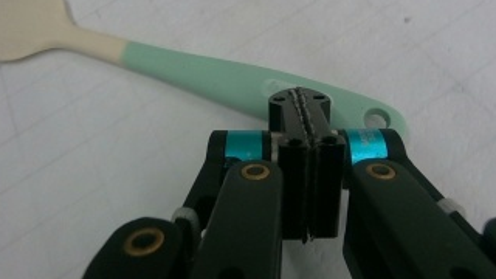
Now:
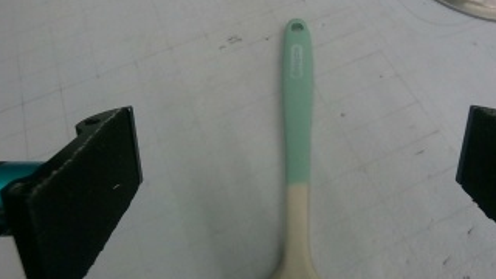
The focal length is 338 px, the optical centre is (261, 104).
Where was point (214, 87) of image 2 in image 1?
[211, 20]
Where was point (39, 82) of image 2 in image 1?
out of view
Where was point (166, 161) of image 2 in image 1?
[158, 133]
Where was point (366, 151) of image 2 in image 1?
[458, 61]
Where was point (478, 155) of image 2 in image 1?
on the gripper
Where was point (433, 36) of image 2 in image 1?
out of view
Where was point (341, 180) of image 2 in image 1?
[432, 110]
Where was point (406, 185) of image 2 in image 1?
out of view
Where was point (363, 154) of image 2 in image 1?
[455, 66]
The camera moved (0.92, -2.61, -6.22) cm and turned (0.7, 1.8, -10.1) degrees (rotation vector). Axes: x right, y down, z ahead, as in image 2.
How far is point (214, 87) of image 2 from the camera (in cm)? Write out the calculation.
In image 1: (211, 20)
Lens distortion: small
Corrected for the turn = (211, 20) rotated by (-0.7, -1.8, 10.1) degrees = (216, 16)
Disparity in y = 16 - 87 = -71 px
Pixels from centre = 16 - 104 = -88 px
Depth = (focal length × move down - pixels from centre × move ahead) / disparity = (338 × (-2.61) - (-88) × (-6.22)) / (-71) = (-882.18 - 547.36) / (-71) = -1429.54 / (-71) = 20.1 cm
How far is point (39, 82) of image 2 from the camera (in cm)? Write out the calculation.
In image 1: out of view, so can't triangulate
Estimated depth ≈ 20.8 cm
